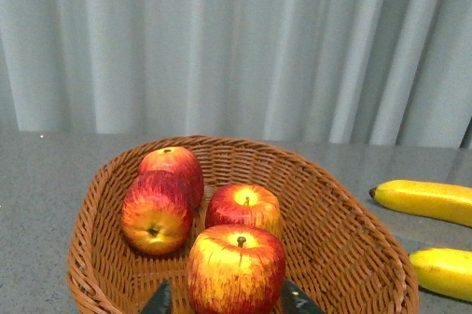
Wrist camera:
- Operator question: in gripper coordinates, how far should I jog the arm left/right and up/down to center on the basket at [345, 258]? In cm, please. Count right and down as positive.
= (12.3, 12.0)
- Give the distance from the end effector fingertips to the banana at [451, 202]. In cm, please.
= 43.4
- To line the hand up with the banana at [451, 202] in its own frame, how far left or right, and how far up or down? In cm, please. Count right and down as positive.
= (29.4, 13.6)
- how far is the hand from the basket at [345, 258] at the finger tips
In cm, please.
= 23.9
